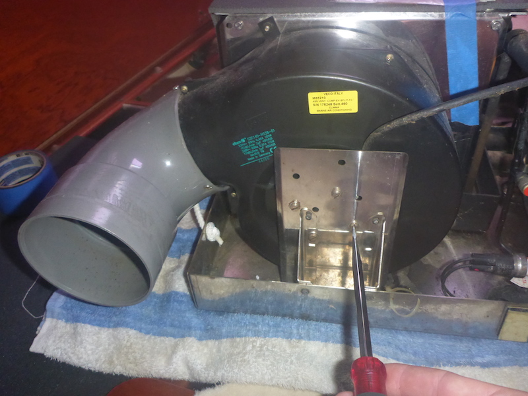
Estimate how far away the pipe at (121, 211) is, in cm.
40.1
